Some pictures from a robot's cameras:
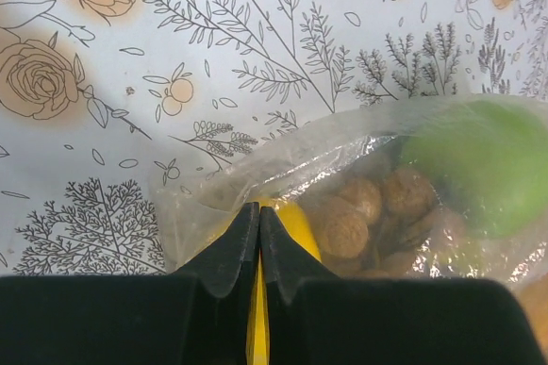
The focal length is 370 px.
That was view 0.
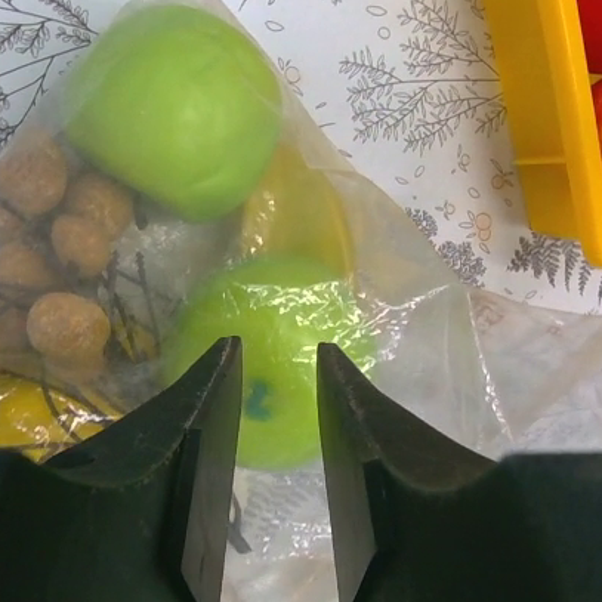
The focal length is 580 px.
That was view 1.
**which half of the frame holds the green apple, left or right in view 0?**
right

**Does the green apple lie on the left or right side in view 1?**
left

